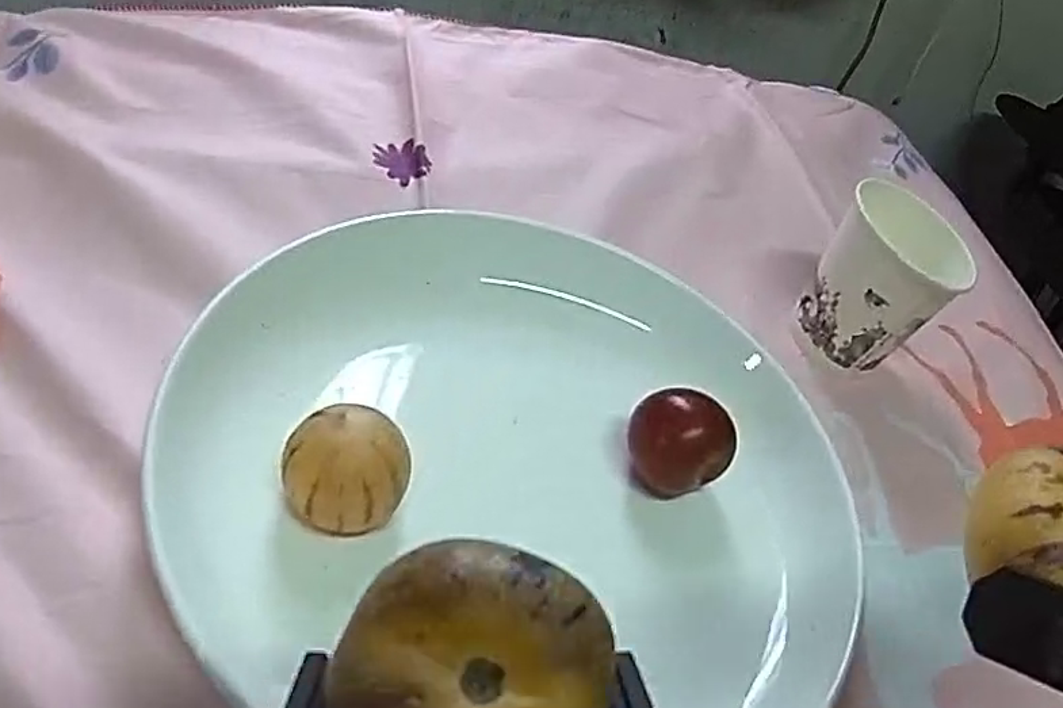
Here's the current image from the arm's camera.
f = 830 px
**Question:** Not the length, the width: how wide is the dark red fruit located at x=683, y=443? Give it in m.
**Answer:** 0.043 meters

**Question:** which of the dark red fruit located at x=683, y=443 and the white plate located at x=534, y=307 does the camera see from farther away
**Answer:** the white plate

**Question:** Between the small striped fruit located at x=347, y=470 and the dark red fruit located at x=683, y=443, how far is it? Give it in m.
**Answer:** 0.124 meters

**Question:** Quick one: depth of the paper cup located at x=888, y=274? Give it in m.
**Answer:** 0.335 meters

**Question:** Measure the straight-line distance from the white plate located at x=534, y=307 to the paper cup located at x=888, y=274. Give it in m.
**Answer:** 0.164 meters

